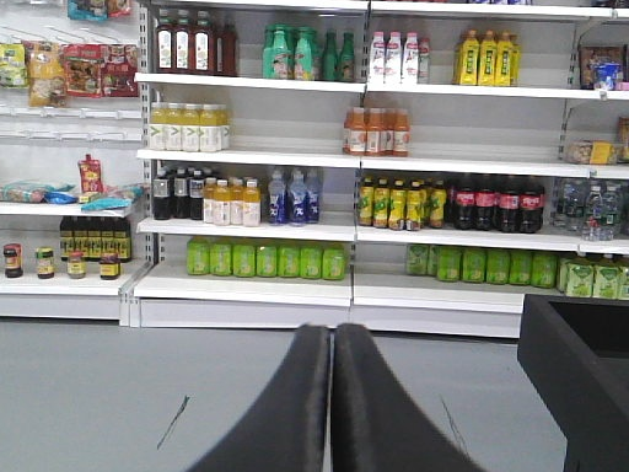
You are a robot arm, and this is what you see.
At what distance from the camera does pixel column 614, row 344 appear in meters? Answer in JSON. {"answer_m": 0.83}
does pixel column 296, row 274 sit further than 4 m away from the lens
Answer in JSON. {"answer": false}
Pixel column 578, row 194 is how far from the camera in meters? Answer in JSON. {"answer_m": 2.48}
